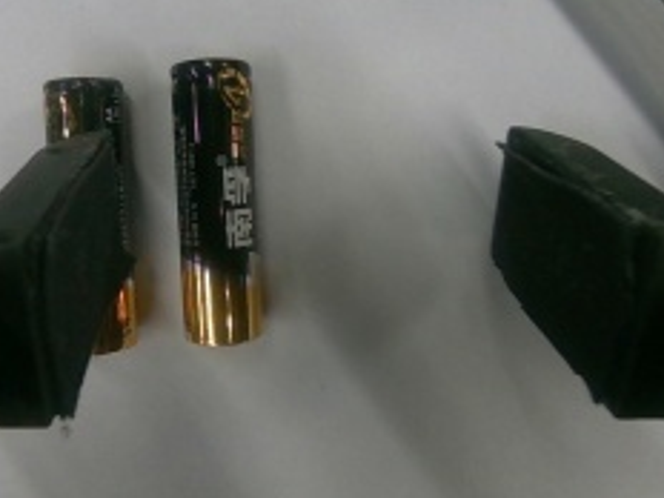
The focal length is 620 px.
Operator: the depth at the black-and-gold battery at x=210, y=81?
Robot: 104mm.
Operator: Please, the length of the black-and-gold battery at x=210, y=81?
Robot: close to 49mm
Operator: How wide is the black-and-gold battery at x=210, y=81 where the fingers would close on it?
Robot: About 13mm across.
